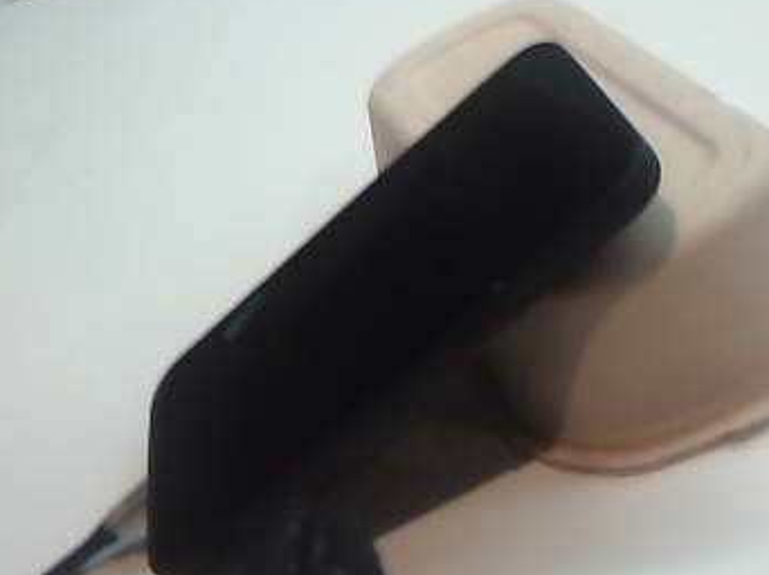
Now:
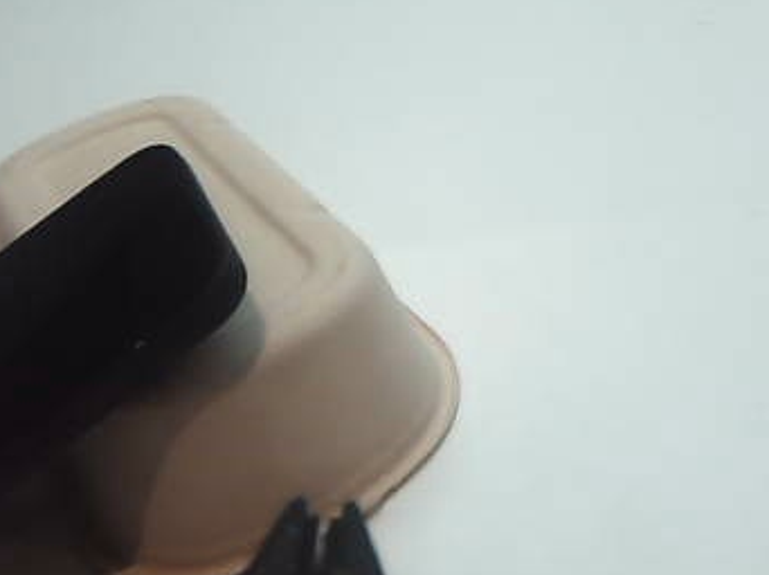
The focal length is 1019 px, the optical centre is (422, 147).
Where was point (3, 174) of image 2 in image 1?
[384, 84]
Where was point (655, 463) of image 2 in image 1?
out of view
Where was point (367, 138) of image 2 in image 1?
[727, 25]
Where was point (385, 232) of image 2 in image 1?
[764, 121]
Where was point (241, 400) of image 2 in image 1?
[659, 291]
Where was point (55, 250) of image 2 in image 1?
[454, 151]
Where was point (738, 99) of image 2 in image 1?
out of view
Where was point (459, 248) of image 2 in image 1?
out of view
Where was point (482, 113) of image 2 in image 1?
out of view
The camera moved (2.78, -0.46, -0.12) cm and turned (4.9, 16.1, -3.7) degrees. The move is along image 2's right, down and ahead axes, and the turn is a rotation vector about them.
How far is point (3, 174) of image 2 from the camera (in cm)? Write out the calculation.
Same point in image 1: (384, 84)
Lens distortion: small
Without the rotation = (384, 84) rotated by (-4.9, -16.1, 3.7) degrees = (88, 159)
Parallax in x = 88 - 3 = 85 px
Pixels from centre = 88 - 422 = -334 px
Depth = (focal length × move right - pixels from centre × move ahead) / parallax = (1019 × 2.78 - (-334) × (-0.12)) / 85 = (2832.82 - 40.08) / 85 = 2792.74 / 85 = 32.9 cm
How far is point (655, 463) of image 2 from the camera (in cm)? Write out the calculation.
Same point in image 1: out of view, so can't triangulate
Depth ≈ 26.4 cm
